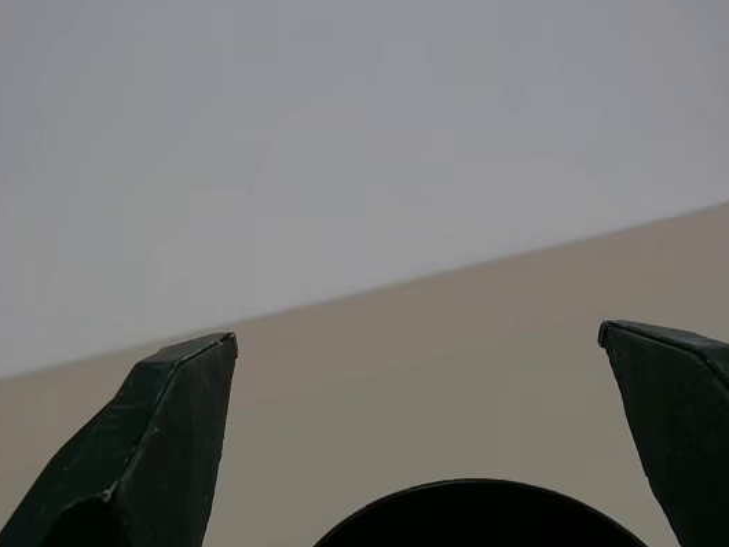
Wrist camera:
estimated 3D distance, the spot at pixel [136, 452] to the spot at pixel [128, 402]: 0.9 centimeters
the spot at pixel [136, 452] camera distance: 6.2 centimeters
estimated depth of the spot at pixel [29, 500]: 5.8 centimeters
distance from camera to the spot at pixel [721, 410]: 6.9 centimeters
